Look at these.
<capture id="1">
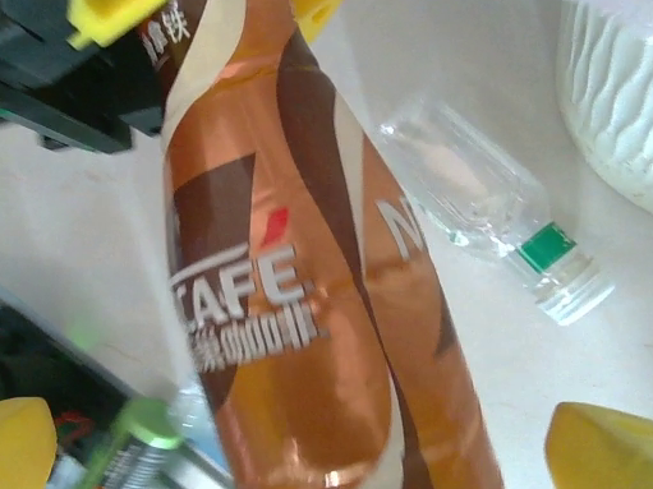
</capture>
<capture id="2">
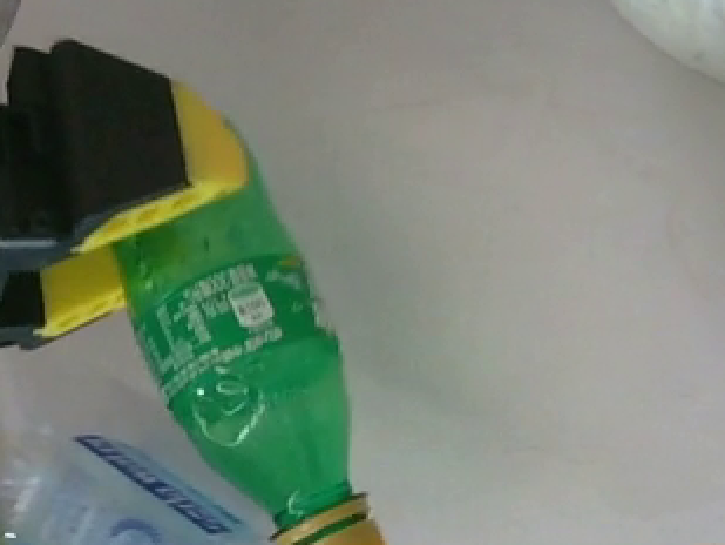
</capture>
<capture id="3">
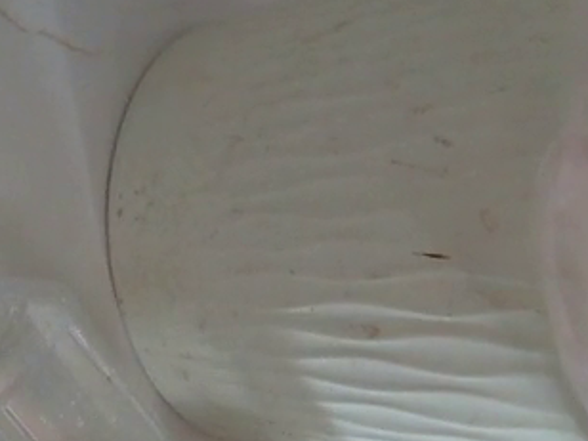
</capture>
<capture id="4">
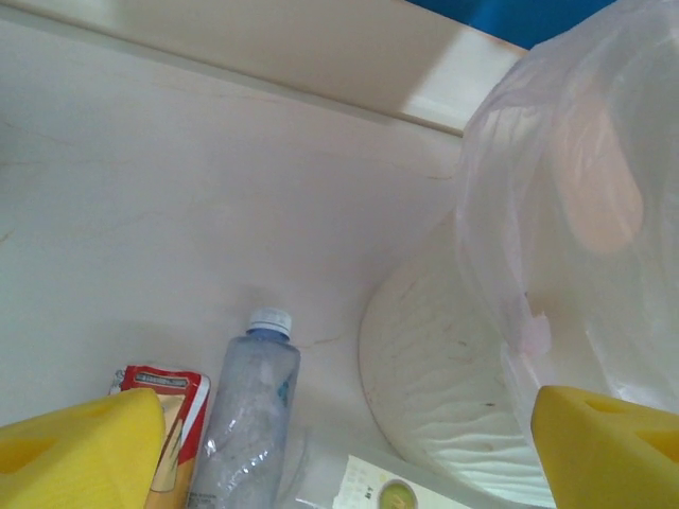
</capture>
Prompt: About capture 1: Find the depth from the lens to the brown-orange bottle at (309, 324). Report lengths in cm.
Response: Looks like 9.1 cm.

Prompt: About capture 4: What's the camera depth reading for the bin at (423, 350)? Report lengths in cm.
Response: Approximately 27.6 cm.

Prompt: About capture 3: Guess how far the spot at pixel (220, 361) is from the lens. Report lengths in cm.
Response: Close to 29.4 cm.

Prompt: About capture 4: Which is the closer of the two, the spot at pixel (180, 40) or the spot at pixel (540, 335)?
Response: Closer: the spot at pixel (540, 335)

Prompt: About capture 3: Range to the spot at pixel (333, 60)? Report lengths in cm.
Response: The camera is 26.7 cm from the spot at pixel (333, 60).

